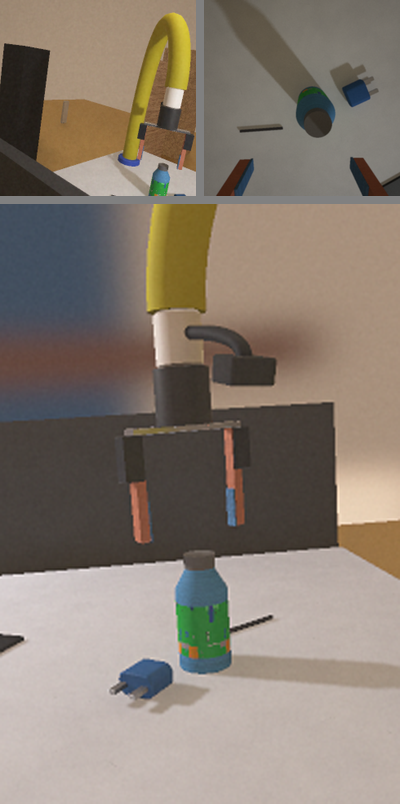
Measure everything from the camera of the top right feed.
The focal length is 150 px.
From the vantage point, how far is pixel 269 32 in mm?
244

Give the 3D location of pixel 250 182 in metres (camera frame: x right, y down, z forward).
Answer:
(-0.102, 0.169, 0.305)

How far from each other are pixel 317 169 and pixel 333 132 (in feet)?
0.279

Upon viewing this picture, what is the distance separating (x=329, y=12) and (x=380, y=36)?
0.091 meters

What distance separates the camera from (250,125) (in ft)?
0.915

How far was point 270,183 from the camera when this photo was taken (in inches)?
12.04

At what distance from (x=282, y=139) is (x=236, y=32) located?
7.78 inches

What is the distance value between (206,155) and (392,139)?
0.356 m

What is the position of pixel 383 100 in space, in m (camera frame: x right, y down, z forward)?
(0.145, 0.004, 0.266)

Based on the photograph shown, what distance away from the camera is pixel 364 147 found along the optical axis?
0.938ft

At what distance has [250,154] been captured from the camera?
292 millimetres

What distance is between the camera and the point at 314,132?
162 mm

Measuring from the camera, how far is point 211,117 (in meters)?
0.277

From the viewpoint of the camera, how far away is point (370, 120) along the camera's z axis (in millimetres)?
274

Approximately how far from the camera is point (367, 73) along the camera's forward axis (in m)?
0.256

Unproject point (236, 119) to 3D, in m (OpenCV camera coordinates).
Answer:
(-0.117, 0.038, 0.276)

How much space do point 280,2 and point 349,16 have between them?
109 mm
